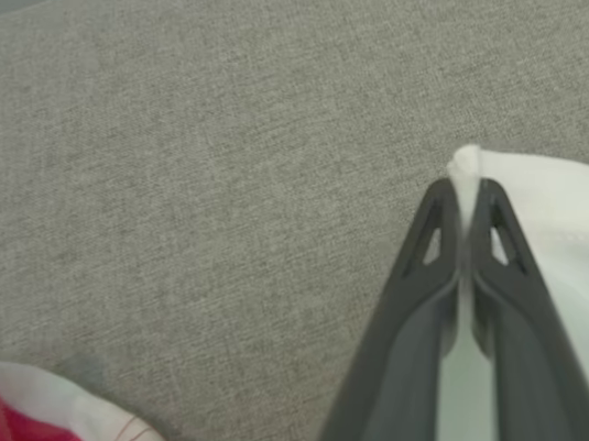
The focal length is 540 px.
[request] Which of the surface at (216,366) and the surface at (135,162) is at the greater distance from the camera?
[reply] The surface at (135,162)
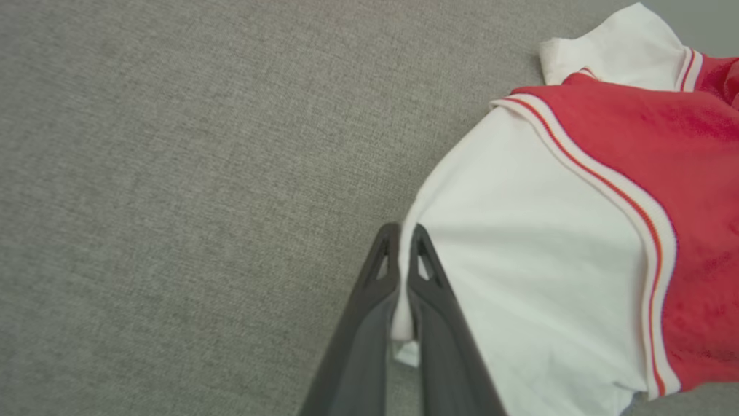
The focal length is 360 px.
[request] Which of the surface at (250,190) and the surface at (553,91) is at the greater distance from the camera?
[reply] The surface at (553,91)
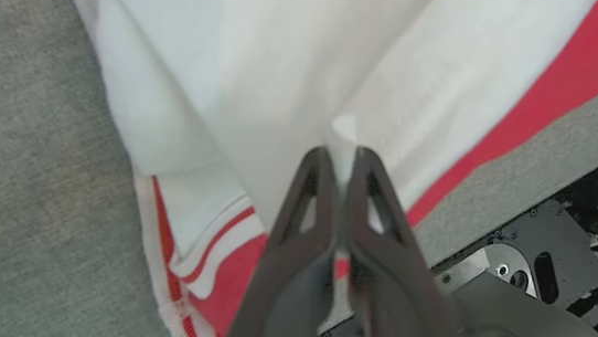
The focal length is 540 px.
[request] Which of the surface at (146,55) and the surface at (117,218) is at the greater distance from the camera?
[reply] The surface at (117,218)
